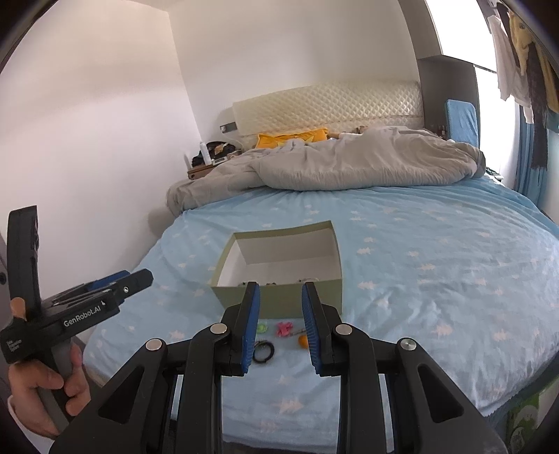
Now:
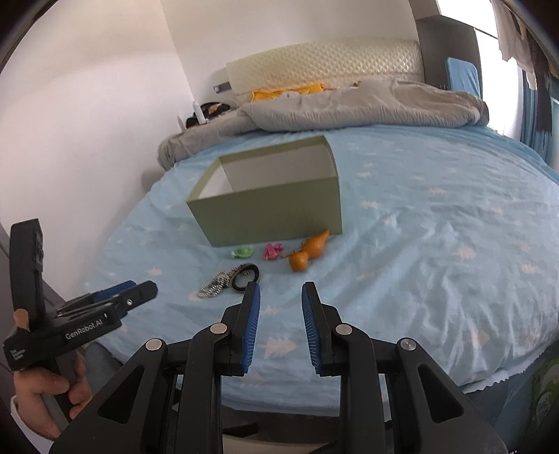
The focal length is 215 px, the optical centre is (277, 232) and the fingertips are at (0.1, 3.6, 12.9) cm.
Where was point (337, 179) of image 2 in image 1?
[341, 281]
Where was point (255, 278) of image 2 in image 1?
[271, 353]
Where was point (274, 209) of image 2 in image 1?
[287, 299]
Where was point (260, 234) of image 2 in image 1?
[273, 313]
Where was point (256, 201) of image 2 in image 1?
[272, 294]
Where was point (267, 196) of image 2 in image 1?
[282, 291]
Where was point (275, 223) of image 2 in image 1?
[287, 308]
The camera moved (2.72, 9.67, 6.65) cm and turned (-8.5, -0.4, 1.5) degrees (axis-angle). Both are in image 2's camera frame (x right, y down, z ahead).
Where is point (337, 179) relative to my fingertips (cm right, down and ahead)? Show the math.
In image 1: (341, 281)
Lens distortion: too large to triangulate
Depth by eye ≈ 27.3 cm
Right of the camera ≈ 8.0 cm
Down from the camera ≈ -7.2 cm
From the fingertips = (right, down, depth) − fingertips = (8.0, -7.2, 27.3) − (0.1, 3.6, 12.9) = (7.9, -10.8, 14.4) cm
Is that point where the fingertips would close? no
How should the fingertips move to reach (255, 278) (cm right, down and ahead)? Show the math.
In image 1: (271, 353)
Lens distortion: too large to triangulate
Depth by eye ≈ 29.5 cm
Right of the camera = (x − centre x) × depth / focal length = (255 − 277) × 29.5 / 215 = -3.0 cm
Down from the camera = (y − centre y) × depth / focal length = (278 − 232) × 29.5 / 215 = 6.3 cm
From the fingertips = (right, down, depth) − fingertips = (-3.0, 6.3, 29.5) − (0.1, 3.6, 12.9) = (-3.1, 2.7, 16.6) cm
Is that point where the fingertips would close? no
